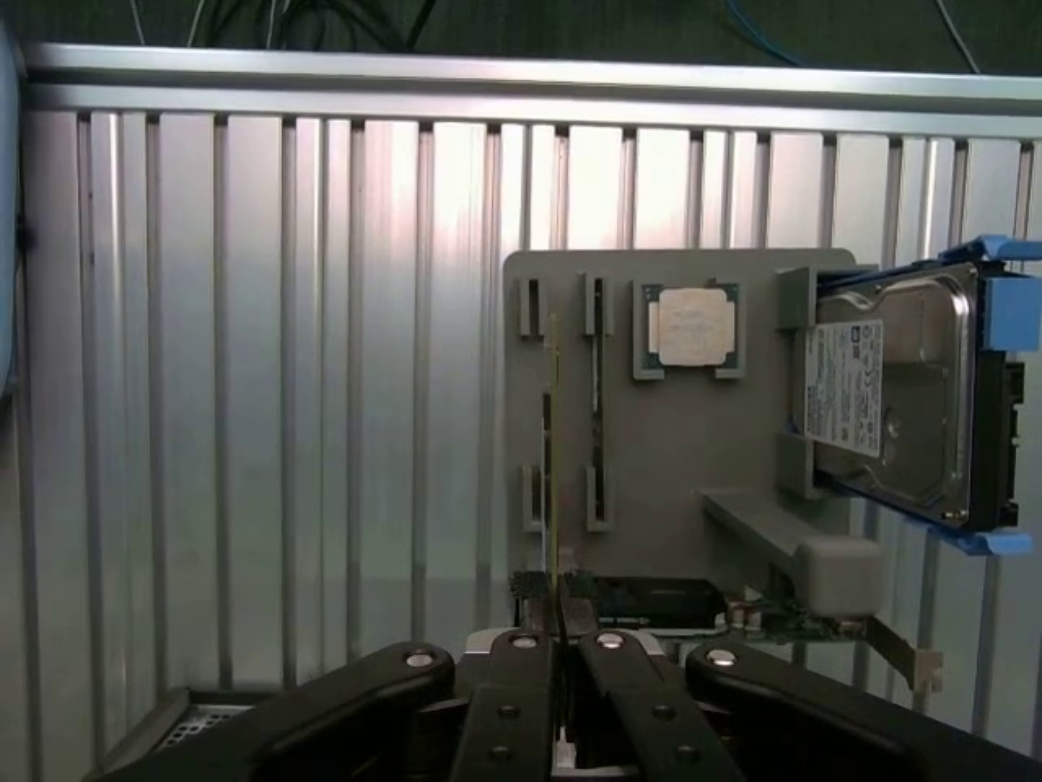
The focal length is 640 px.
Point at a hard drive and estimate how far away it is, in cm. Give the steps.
Location: (914, 391)
Edge pixels: (903, 513), (926, 263)
Apparent size = √((926 - 903)² + (513 - 263)²) = 251 px
Actual size ≈ 10.5 cm
Distance from the camera = focal length × actual size / apparent size = 640 × 10.5 / 251 = 26.8 cm
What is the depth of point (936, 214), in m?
0.380
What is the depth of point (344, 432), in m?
0.383
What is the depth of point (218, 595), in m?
0.389
